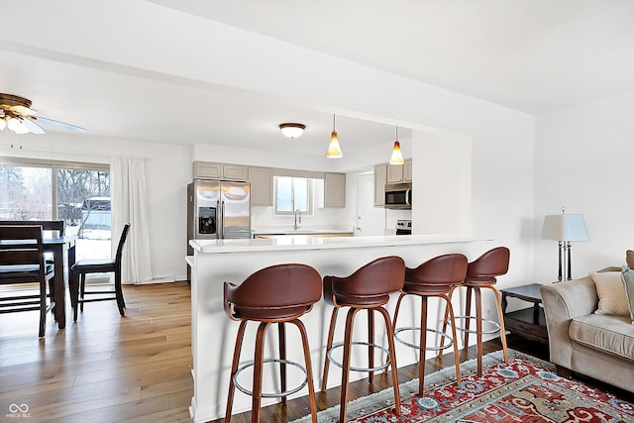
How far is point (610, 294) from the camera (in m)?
2.502
